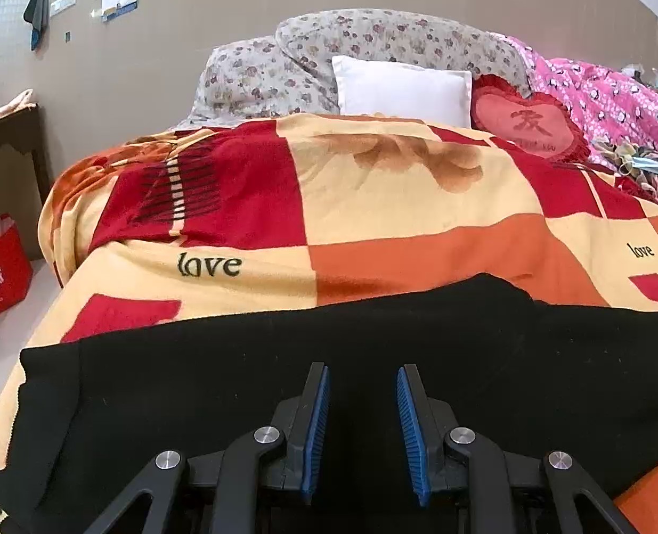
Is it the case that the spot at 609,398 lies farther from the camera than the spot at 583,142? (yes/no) No
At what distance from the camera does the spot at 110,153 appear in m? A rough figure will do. 0.49 metres
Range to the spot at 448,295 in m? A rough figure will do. 0.19 metres
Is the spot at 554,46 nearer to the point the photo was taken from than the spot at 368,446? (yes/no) No
